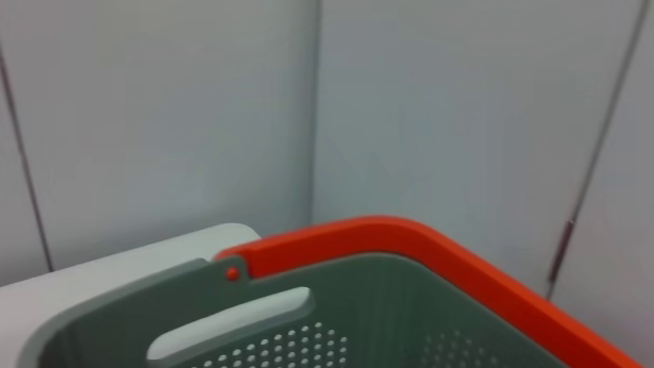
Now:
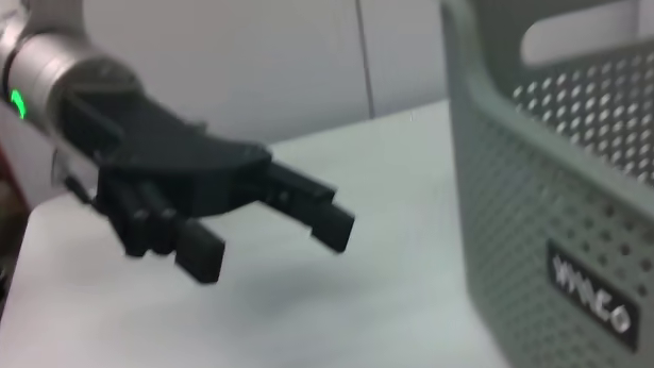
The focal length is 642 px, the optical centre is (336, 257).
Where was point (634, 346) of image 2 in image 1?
out of view
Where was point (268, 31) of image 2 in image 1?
out of view
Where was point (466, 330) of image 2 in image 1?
out of view
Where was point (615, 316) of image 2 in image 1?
out of view
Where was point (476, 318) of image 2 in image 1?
out of view
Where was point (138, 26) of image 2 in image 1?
out of view
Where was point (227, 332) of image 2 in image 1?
out of view
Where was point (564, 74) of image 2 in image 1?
out of view
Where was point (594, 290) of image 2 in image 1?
out of view
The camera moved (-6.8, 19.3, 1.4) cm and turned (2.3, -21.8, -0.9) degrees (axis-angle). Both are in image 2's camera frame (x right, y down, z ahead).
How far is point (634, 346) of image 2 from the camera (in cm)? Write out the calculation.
Match in image 1: out of view, so can't triangulate
Depth ≈ 21.9 cm
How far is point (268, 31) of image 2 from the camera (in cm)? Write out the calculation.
Match in image 1: out of view, so can't triangulate
Depth ≈ 66.9 cm
